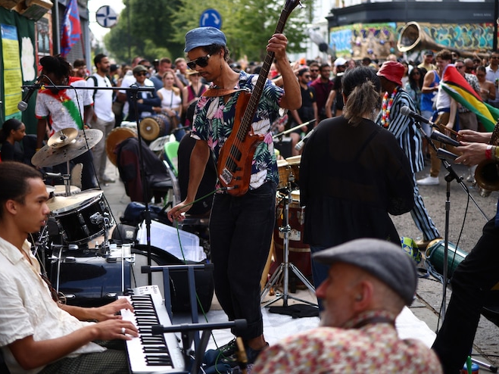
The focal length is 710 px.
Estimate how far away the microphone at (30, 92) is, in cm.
551.2
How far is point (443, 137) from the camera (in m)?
4.184
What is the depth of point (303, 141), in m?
5.832
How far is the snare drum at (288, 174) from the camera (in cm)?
588.7
